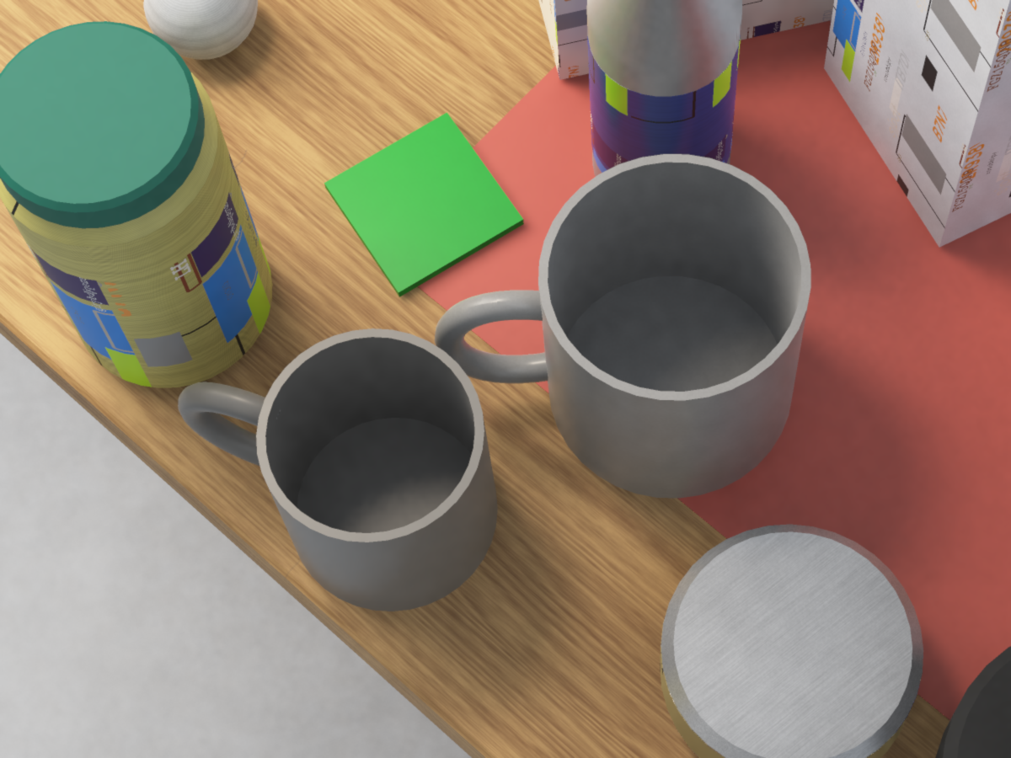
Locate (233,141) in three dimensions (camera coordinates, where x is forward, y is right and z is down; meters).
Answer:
(0.852, -0.103, -0.090)

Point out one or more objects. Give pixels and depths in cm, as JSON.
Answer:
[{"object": "jar", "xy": [131, 203], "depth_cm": 68.7}, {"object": "mug", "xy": [659, 318], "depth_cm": 81.0}]

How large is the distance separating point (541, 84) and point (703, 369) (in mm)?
133

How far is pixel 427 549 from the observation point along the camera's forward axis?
0.729 metres

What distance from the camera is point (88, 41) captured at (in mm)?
706

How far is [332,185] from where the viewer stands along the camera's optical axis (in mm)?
838

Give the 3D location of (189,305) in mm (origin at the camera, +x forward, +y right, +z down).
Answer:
(755, -106, -25)

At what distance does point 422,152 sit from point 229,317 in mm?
108

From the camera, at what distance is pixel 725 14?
0.727 metres

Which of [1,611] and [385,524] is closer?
[385,524]

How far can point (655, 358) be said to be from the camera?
0.804 meters

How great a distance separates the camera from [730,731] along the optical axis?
0.720 m

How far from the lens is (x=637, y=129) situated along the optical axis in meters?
0.769

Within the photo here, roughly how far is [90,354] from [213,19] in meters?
0.132

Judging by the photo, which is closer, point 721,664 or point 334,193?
point 721,664

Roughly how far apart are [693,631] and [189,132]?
22.7cm

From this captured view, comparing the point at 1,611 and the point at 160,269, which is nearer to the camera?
the point at 160,269

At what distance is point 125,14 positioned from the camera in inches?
34.50
